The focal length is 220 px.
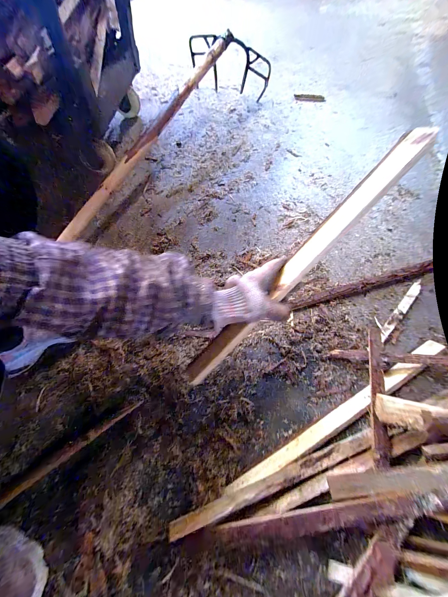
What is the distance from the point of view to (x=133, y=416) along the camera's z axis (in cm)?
37.3

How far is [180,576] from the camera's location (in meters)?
0.283

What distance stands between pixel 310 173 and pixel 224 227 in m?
0.339

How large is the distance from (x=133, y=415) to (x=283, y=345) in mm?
295

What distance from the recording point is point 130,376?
40.3cm

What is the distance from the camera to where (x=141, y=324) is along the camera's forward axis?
262 mm

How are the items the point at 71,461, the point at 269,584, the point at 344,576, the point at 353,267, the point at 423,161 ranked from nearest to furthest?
the point at 344,576 → the point at 269,584 → the point at 71,461 → the point at 353,267 → the point at 423,161

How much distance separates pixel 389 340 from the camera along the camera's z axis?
0.428 metres

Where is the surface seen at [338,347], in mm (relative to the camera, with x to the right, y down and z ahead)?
(221, 93, 425)

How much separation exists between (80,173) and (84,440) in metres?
0.699

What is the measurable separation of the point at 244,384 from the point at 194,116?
949 mm

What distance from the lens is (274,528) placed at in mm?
275

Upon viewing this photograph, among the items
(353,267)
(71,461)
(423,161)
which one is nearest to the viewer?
(71,461)

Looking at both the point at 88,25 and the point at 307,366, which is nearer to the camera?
the point at 307,366

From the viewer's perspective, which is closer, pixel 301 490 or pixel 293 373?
pixel 301 490

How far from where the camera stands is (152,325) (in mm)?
267

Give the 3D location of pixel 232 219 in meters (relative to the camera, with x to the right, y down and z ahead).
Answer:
(0.023, -0.207, 0.578)

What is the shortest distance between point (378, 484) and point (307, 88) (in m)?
1.303

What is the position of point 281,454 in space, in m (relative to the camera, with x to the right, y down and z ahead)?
(0.090, 0.242, 0.341)

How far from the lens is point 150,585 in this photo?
281 millimetres

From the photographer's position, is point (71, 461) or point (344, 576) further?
point (71, 461)

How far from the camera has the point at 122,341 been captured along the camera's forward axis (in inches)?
16.87

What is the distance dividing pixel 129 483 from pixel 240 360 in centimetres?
25.3
